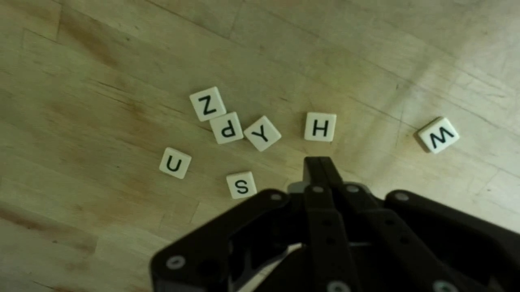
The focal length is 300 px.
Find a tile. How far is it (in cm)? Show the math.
Location: (262, 134)
Edges: (251, 142), (274, 125)
Apparent size = √((274 - 251)² + (142 - 125)²) = 29 px
Physical size ≈ 1.9 cm
Depth = focal length · physical size / apparent size = 300 · 1.9 / 29 = 19.7 cm
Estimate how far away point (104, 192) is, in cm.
22.7
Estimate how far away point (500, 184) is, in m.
0.206
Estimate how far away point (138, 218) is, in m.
0.235
